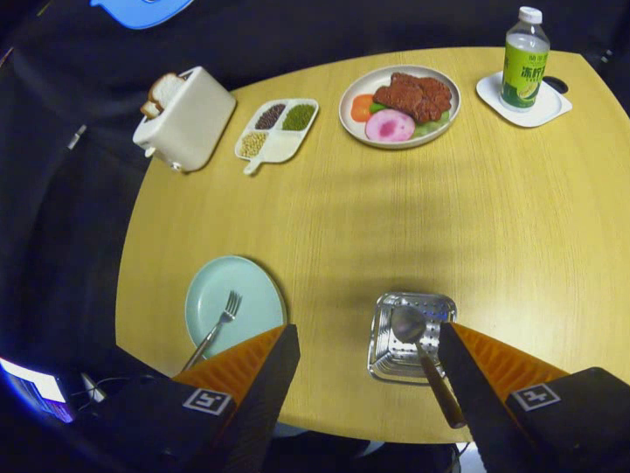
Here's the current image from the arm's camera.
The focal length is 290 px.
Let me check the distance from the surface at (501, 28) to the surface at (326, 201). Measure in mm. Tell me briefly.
Best guess: 613 mm.

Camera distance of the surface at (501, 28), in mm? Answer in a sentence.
I'd say 366 mm.

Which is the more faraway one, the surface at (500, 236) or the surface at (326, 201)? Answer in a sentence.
It's the surface at (326, 201).

